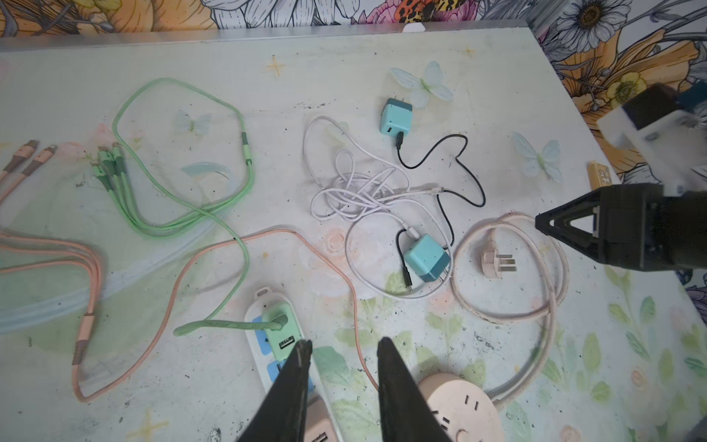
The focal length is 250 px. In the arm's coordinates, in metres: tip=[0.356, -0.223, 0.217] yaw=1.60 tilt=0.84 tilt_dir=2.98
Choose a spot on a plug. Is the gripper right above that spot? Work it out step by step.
Plug: pixel (497, 263)
Where the gripper would land: (305, 327)
Offset right in the image ≈ 0.248 m
Offset up in the image ≈ 0.070 m
Image right, in the arm's axes = (cos(yaw), sin(yaw)) = (cos(1.60), sin(1.60)) = (-0.029, 1.000)
Image up, in the arm's axes = (-sin(yaw), cos(yaw)) = (-1.000, -0.029)
Move = offset right · image right + offset up · image up = 0.248 · (-0.029, 1.000) + 0.070 · (-1.000, -0.029) = (-0.077, 0.246) m
Target = tip + move = (0.356, -0.223) + (-0.077, 0.246) = (0.279, 0.023) m
Distance to move = √((-0.077)² + 0.246²) = 0.258 m
Lined up (within 0.02 m)? 0.258 ≥ 0.02, so no
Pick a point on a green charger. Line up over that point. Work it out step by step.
Green charger: pixel (283, 338)
Where the gripper would land: (305, 327)
Offset right in the image ≈ -0.023 m
Offset up in the image ≈ -0.003 m
Image right, in the arm's axes = (cos(yaw), sin(yaw)) = (cos(1.60), sin(1.60)) = (-0.029, 1.000)
Image up, in the arm's axes = (-sin(yaw), cos(yaw)) = (-1.000, -0.029)
Move = offset right · image right + offset up · image up = -0.023 · (-0.029, 1.000) + (-0.003) · (-1.000, -0.029) = (0.004, -0.023) m
Target = tip + move = (0.356, -0.223) + (0.004, -0.023) = (0.360, -0.246) m
Distance to move = √(0.004² + (-0.023)²) = 0.023 m
Lined up before the move (within 0.02 m)? 0.023 ≥ 0.02, so no
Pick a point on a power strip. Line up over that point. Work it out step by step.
Power strip: pixel (460, 404)
Where the gripper would land: (305, 327)
Offset right in the image ≈ 0.167 m
Offset up in the image ≈ -0.074 m
Image right, in the arm's axes = (cos(yaw), sin(yaw)) = (cos(1.60), sin(1.60)) = (-0.029, 1.000)
Image up, in the arm's axes = (-sin(yaw), cos(yaw)) = (-1.000, -0.029)
Move = offset right · image right + offset up · image up = 0.167 · (-0.029, 1.000) + (-0.074) · (-1.000, -0.029) = (0.069, 0.169) m
Target = tip + move = (0.356, -0.223) + (0.069, 0.169) = (0.425, -0.054) m
Distance to move = √(0.069² + 0.169²) = 0.183 m
Lined up before the move (within 0.02 m)? 0.183 ≥ 0.02, so no
